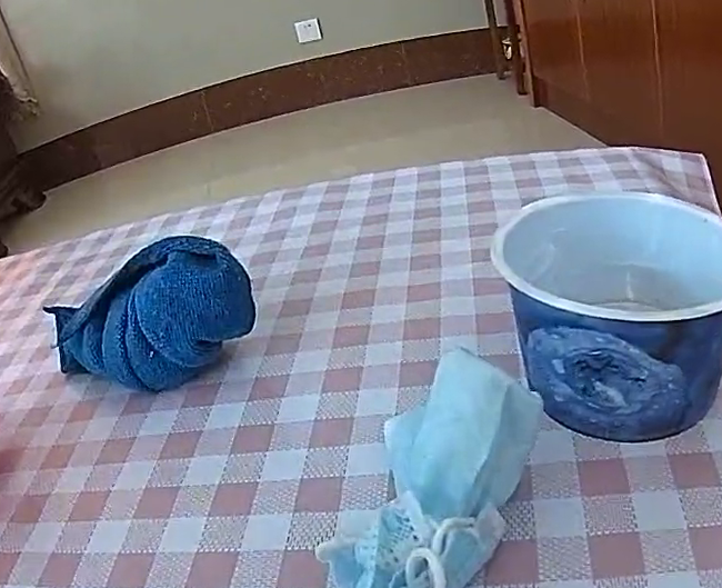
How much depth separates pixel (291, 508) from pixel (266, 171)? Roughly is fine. 179 cm
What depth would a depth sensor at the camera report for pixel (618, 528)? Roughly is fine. 17 cm
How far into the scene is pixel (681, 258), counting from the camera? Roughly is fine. 22 cm
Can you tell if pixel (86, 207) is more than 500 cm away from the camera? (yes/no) No
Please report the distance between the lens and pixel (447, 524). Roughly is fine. 15 cm
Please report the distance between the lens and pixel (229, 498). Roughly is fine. 21 cm
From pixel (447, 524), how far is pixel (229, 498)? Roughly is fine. 9 cm
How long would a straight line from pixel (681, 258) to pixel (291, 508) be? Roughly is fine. 16 cm
